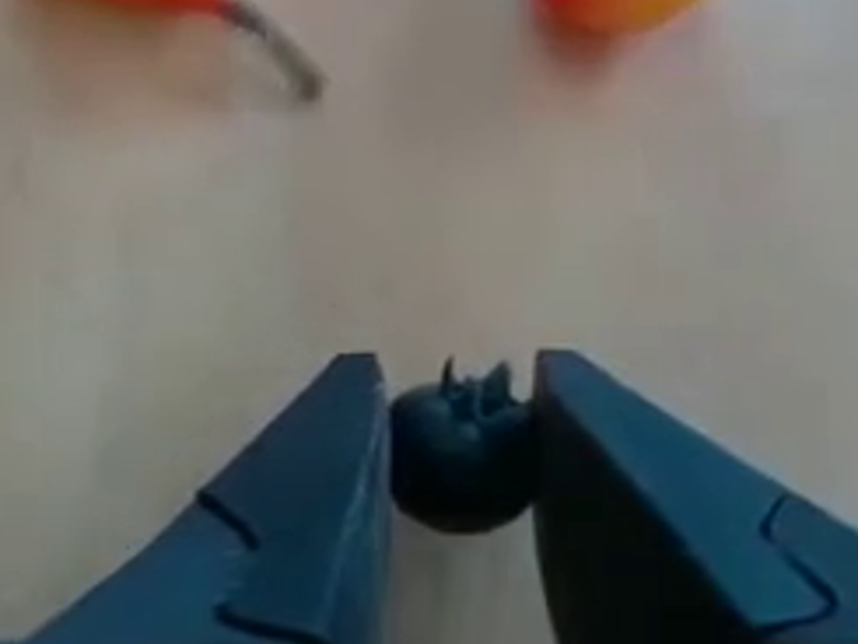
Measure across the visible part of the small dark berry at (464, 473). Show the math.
True size: about 1.5 cm
Edges: (464, 376), (464, 533)
Size in pixels = 533 - 376 = 157 px
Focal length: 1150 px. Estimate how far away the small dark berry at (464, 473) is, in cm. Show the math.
Distance from the camera = focal length * true size / size in pixels = 1150 * 1.5 / 157 = 11.0 cm
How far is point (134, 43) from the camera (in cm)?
14.1
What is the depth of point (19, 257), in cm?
12.6
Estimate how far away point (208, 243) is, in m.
0.127
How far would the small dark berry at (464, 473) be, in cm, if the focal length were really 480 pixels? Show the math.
Distance from the camera = focal length * true size / size in pixels = 480 * 1.5 / 157 = 4.6 cm
